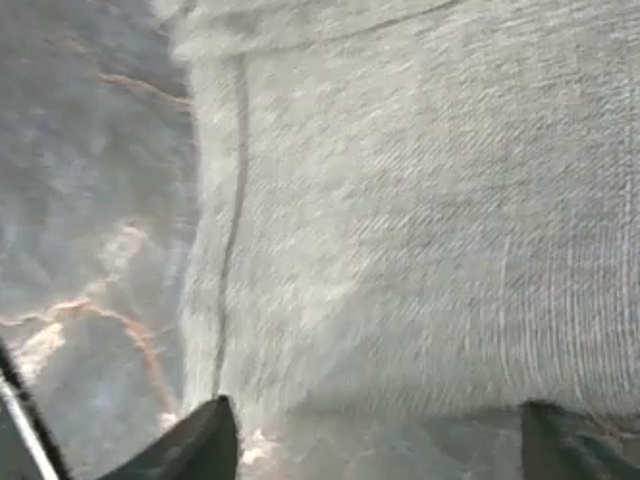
Which is at a greater distance from the camera, the surface at (147, 413) or the surface at (224, 324)?

surface at (147, 413)

Need to know if the surface at (133, 253) is further from the camera than the surface at (494, 392). (Y/N)

Y

is the camera less than 200mm away from the surface at (496, 317)
(Y/N)

Y

